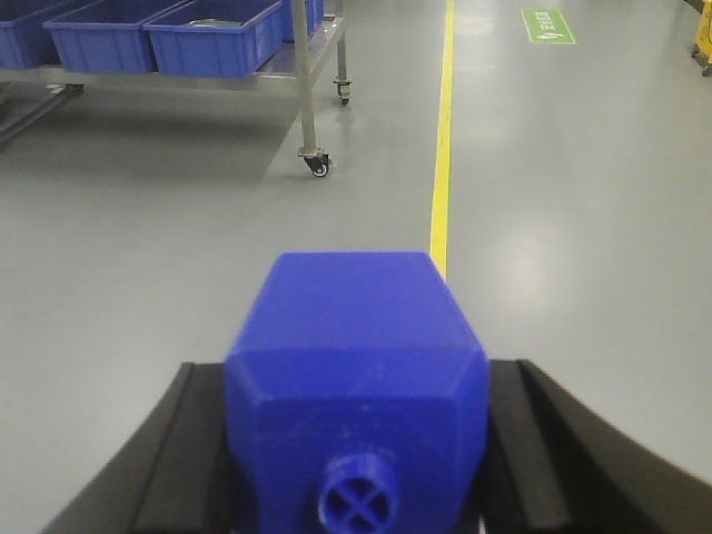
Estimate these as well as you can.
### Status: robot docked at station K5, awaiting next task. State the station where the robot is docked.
Station K5

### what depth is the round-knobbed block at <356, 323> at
~10.1 cm

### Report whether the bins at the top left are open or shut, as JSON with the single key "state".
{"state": "open"}

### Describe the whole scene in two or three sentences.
A blue block with a round knob on its face is close to the camera, with dark gripper parts on either side of it. Behind it is a smooth grey floor with a yellow line running along it and a green sign farther back. At the top left, blue bins sit on a metal rack with caster wheels.

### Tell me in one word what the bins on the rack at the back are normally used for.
Storage

